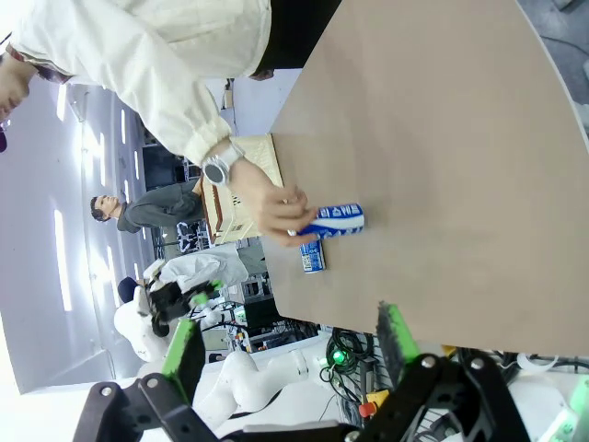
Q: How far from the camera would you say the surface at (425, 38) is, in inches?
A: 14.1 inches
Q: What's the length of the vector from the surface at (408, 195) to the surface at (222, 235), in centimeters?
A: 72.2 centimeters
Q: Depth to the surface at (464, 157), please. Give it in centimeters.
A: 35.2 centimeters
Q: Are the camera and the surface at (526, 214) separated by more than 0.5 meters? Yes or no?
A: No
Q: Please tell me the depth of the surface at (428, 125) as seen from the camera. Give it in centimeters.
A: 39.8 centimeters
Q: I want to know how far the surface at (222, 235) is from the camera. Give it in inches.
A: 41.7 inches
